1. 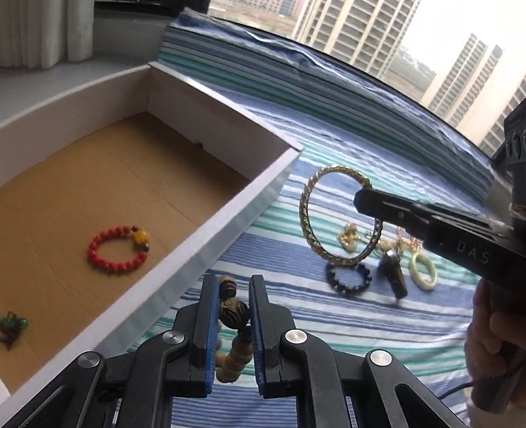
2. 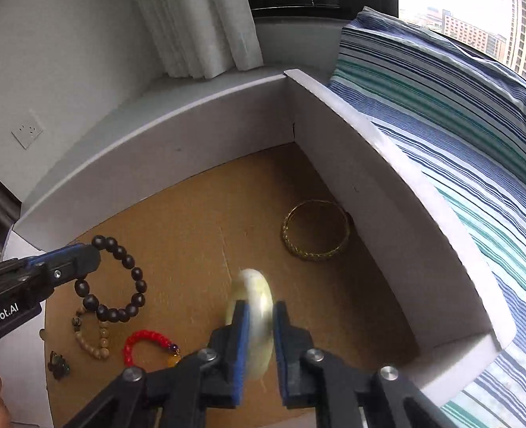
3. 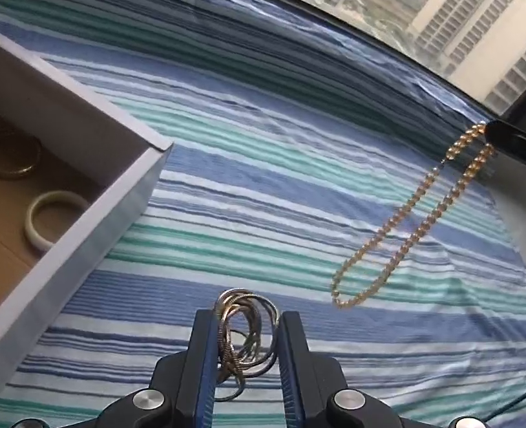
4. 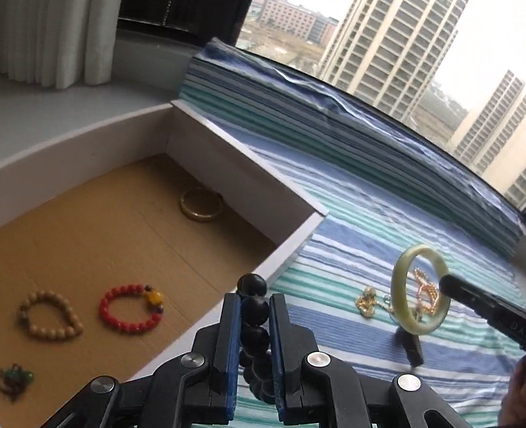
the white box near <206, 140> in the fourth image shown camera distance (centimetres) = 44.6
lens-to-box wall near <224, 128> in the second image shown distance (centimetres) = 27.6
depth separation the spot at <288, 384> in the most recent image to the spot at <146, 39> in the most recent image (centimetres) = 57.2
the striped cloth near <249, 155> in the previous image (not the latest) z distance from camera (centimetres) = 58.5
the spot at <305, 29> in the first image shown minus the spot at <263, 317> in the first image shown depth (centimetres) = 61.1
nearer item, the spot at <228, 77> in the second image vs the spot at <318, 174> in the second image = spot at <318, 174> in the second image
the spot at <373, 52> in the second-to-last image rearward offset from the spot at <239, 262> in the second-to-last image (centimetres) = 30.5
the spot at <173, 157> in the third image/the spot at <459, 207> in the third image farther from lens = spot at <459, 207> in the third image
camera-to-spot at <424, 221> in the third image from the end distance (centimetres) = 12.0
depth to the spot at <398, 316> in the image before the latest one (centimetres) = 52.9
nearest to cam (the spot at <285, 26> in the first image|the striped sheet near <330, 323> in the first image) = striped sheet near <330, 323> in the first image
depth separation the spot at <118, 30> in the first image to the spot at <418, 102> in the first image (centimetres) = 28.6
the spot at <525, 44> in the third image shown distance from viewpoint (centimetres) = 89.5
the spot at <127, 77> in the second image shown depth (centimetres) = 61.9
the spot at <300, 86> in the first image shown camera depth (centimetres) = 65.2
